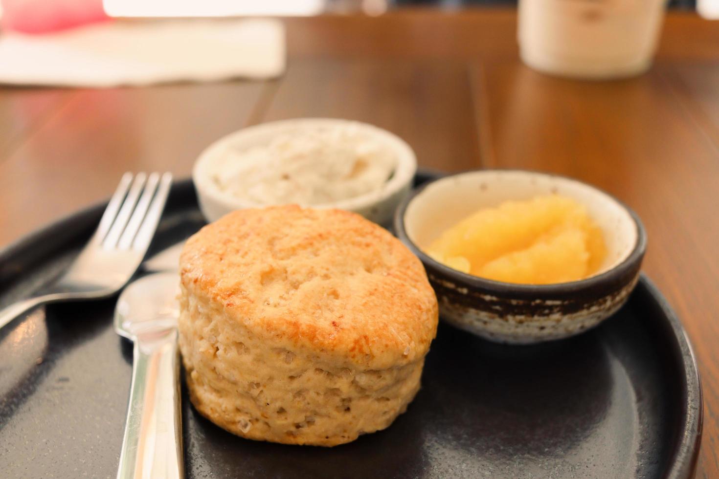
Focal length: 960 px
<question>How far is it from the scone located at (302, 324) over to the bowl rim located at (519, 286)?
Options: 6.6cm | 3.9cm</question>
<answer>6.6cm</answer>
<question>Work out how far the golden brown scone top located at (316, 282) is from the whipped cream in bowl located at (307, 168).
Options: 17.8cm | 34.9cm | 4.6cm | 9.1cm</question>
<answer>9.1cm</answer>
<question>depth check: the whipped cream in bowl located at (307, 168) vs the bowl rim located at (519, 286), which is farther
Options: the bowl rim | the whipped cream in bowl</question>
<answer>the whipped cream in bowl</answer>
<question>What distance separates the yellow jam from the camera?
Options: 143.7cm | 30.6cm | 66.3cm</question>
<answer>30.6cm</answer>
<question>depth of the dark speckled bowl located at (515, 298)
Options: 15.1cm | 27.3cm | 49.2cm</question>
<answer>27.3cm</answer>
